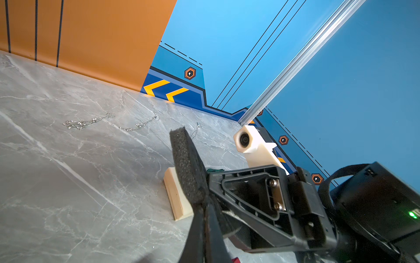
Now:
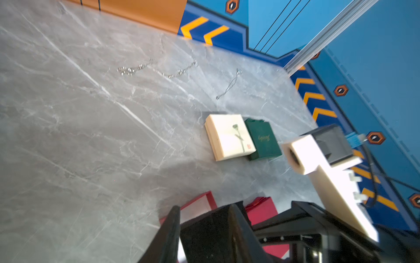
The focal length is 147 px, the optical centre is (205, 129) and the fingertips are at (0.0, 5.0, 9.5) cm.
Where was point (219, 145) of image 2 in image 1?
[179, 201]
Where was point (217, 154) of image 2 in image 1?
[176, 212]
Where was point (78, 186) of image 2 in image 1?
out of view
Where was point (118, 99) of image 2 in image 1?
[57, 155]
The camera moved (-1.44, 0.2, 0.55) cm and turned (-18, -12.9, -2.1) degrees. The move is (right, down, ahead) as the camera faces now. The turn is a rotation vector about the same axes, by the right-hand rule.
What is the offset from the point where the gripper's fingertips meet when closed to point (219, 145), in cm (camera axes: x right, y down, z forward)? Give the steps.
Same point in image 1: (179, 201)
Lens distortion: small
With the camera's turn undone = (179, 201) rotated by (18, 12.9, 2.1) degrees = (212, 149)
Shift in x = 212 − 219 = -7 px, too small to triangulate
Estimated depth ≈ 28.5 cm
Right of the camera = (x − centre x) × depth ÷ focal length = (219 − 205) × 28.5 ÷ 147 = 2.7 cm
Down from the camera = (y − centre y) × depth ÷ focal length = (145 − 129) × 28.5 ÷ 147 = 3.1 cm
Offset = (right, down, depth) − fingertips = (2.7, 3.1, 28.5) − (0.0, 5.0, 9.5) = (2.7, -1.9, 19.0) cm
Would the fingertips close on that exact spot? no
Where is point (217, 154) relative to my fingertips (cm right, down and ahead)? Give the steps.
Same point in image 1: (176, 212)
Lens distortion: small
With the camera's turn undone = (176, 212) rotated by (18, 12.9, 2.1) degrees = (209, 157)
Shift in x = 209 − 217 = -8 px, too small to triangulate
Estimated depth ≈ 29.4 cm
Right of the camera ≈ 2.3 cm
Down from the camera ≈ 4.8 cm
Offset = (right, down, depth) − fingertips = (2.3, 4.8, 29.4) − (0.0, 5.0, 9.5) = (2.3, -0.2, 19.9) cm
Would the fingertips close on that exact spot? no
